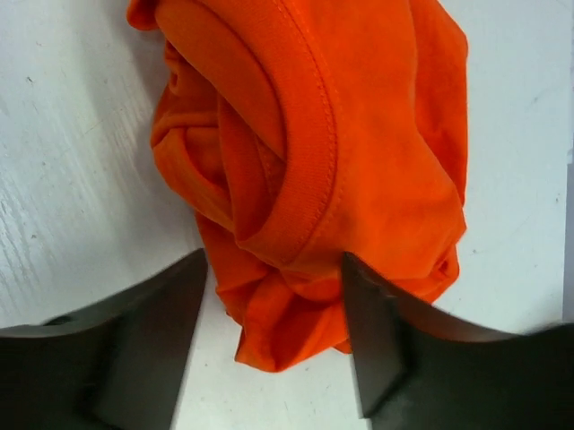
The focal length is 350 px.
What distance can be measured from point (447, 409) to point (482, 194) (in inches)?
12.66

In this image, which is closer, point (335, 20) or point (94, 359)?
point (94, 359)

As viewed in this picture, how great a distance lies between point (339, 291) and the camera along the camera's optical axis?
183 millimetres

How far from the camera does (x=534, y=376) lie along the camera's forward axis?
41 millimetres

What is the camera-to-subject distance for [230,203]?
14.6cm

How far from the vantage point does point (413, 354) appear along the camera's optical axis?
7.0 centimetres

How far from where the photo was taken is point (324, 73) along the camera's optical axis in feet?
0.414

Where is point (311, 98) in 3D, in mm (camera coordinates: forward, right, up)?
(126, 9, 44)

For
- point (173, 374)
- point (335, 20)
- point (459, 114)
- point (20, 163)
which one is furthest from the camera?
point (459, 114)

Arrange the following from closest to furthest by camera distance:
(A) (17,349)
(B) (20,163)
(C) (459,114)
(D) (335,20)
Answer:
(A) (17,349), (D) (335,20), (B) (20,163), (C) (459,114)

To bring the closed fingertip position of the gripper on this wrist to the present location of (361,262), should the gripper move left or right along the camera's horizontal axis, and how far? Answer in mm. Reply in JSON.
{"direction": "right", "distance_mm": 34}

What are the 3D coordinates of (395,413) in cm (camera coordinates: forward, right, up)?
(8.2, 2.5, -4.6)

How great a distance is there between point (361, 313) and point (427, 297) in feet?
0.447

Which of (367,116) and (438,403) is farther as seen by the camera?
(367,116)

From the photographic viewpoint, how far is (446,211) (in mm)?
181

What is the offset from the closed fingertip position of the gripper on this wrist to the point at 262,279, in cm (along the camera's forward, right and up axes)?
(4.8, -0.8, -1.7)

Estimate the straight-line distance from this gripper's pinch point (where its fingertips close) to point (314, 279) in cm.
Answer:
2.9

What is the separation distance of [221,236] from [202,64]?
90 millimetres

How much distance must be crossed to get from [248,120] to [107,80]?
8.7 centimetres

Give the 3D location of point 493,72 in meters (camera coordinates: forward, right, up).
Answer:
(0.310, 0.184, 0.132)

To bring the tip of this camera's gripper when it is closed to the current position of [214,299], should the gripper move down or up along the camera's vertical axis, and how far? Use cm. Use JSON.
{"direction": "down", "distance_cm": 3.3}

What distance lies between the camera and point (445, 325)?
75mm

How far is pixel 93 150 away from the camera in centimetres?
17.0

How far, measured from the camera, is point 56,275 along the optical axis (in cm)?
17.2

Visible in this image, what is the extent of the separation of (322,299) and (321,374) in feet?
0.389

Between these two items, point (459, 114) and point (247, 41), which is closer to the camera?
point (247, 41)

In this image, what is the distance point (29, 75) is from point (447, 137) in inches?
9.39
